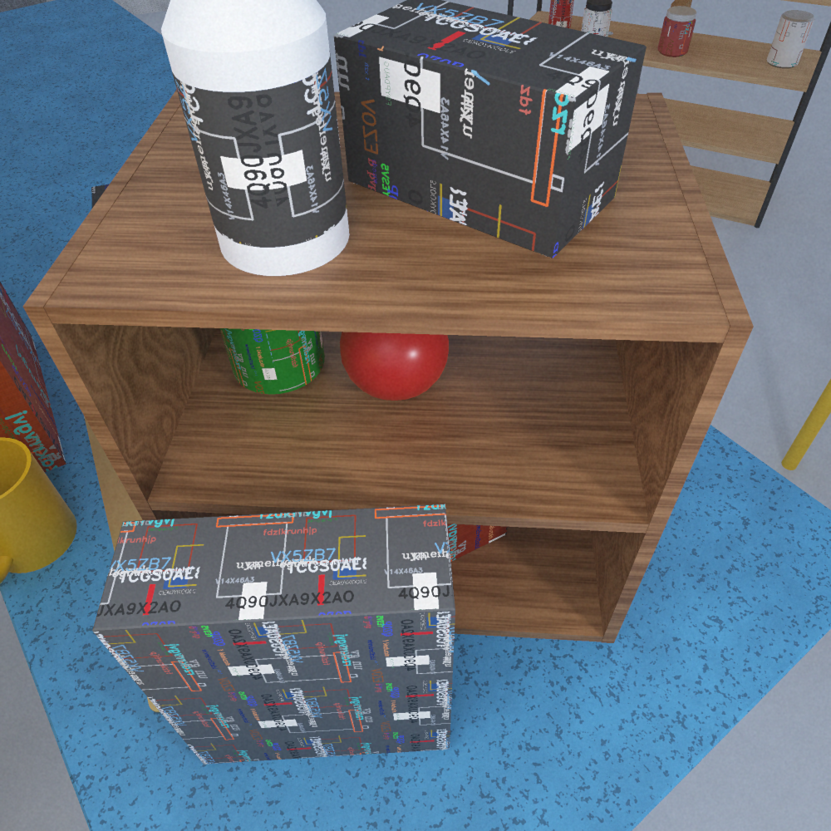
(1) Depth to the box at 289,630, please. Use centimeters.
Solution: 31.6 cm
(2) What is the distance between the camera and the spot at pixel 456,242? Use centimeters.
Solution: 32.6 cm
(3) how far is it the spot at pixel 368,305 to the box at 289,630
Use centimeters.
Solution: 15.1 cm
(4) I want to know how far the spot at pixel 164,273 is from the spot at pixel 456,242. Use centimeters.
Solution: 13.5 cm
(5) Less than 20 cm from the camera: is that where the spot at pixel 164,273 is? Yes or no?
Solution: no
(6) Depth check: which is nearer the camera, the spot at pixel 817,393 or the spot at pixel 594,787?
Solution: the spot at pixel 594,787
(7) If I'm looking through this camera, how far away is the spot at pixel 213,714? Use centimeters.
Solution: 38.8 cm
